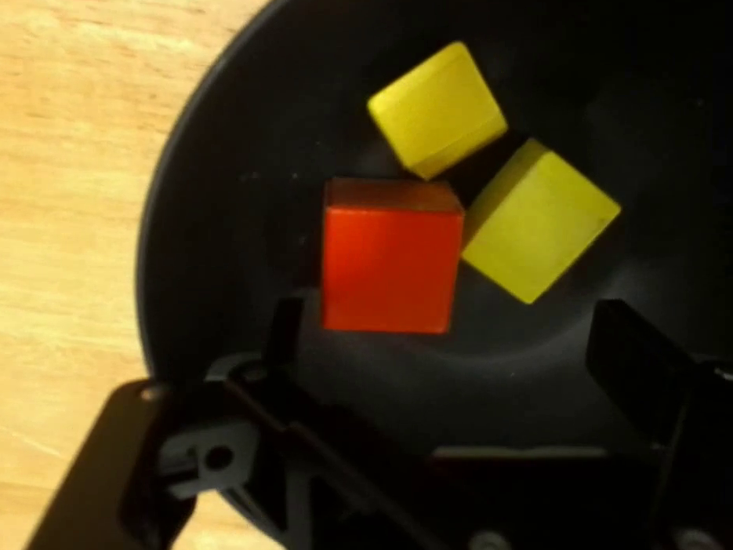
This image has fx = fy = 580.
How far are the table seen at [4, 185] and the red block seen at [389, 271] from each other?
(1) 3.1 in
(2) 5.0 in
2

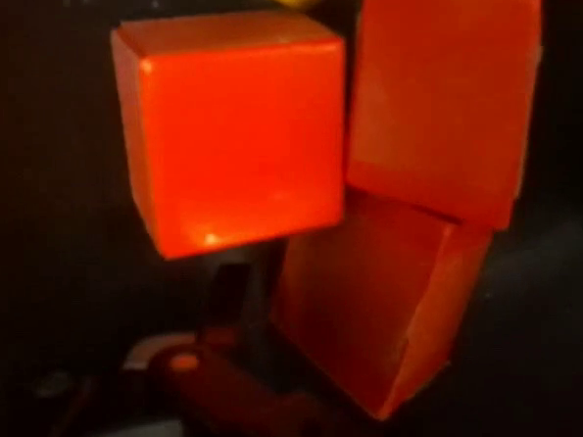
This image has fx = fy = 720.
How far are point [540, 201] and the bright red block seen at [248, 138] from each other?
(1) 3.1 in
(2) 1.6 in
1

